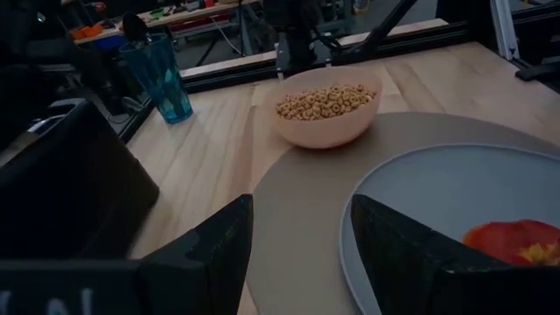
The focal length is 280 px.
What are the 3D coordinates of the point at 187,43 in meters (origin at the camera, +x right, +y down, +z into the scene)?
(-1.399, -1.743, 4.184)

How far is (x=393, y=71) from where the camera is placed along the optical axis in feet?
1.84

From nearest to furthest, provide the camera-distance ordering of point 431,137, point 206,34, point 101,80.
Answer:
point 101,80
point 431,137
point 206,34

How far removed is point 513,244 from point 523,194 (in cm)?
14.1

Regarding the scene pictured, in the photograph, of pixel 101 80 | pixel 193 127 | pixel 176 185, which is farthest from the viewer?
pixel 193 127

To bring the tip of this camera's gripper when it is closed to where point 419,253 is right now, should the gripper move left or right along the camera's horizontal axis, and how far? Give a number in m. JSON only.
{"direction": "right", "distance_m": 0.021}

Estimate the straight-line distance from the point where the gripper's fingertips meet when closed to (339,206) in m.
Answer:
0.23

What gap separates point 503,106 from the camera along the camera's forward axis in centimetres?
40.6

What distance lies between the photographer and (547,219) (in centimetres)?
25.4

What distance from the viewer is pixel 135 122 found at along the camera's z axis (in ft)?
1.95

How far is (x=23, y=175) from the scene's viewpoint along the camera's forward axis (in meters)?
0.24

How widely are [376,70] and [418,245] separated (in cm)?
57.5

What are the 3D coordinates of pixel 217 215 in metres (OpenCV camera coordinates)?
(-0.019, 0.016, 0.085)

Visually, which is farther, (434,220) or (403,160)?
(403,160)

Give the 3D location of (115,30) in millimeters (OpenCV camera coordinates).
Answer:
(-1516, -1192, 2561)

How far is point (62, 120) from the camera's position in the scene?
0.29 m

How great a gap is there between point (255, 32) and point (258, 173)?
3018mm

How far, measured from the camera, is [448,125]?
0.39m

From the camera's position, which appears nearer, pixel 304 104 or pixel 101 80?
pixel 101 80

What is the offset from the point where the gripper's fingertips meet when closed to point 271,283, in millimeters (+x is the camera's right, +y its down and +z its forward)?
(-20, 100, 164)

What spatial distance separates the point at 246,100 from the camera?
23.47 inches

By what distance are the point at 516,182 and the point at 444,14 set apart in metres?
0.57

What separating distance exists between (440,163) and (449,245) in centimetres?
30.1

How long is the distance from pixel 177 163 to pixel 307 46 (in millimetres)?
367

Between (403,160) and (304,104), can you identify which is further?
(304,104)

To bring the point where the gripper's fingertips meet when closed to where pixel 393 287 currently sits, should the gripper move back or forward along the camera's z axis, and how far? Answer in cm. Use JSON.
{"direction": "back", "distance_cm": 3.3}

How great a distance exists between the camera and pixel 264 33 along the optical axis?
3.06 m
